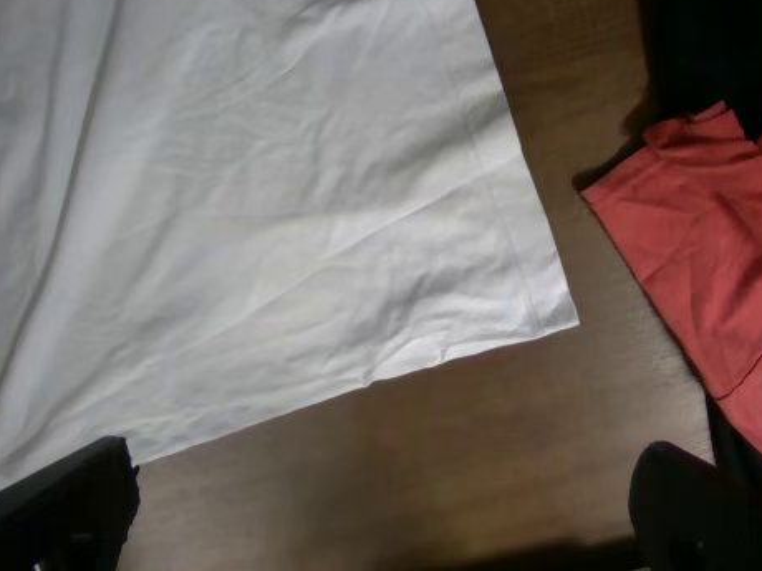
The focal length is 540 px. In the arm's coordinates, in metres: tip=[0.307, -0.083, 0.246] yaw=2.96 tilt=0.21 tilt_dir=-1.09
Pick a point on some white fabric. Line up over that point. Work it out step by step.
White fabric: at (201, 220)
Where the gripper would land: (438, 223)
Offset right in the picture ~ -0.159 m
Offset up in the picture ~ -0.003 m
Picture right, in the arm's axes = (cos(yaw), sin(yaw)) = (cos(2.96), sin(2.96)) = (-0.984, 0.181)
Picture up, in the arm's axes = (-sin(yaw), cos(yaw)) = (-0.181, -0.984)
Move = offset right * picture right + offset up * picture up = -0.159 * (-0.984, 0.181) + (-0.003) * (-0.181, -0.984) = (0.157, -0.026) m
Target = tip + move = (0.307, -0.083) + (0.157, -0.026) = (0.464, -0.109) m
Length of the move = sqrt(0.157**2 + (-0.026)**2) = 0.159 m
Lined up already (within 0.02 m)? 0.159 >= 0.02, so no
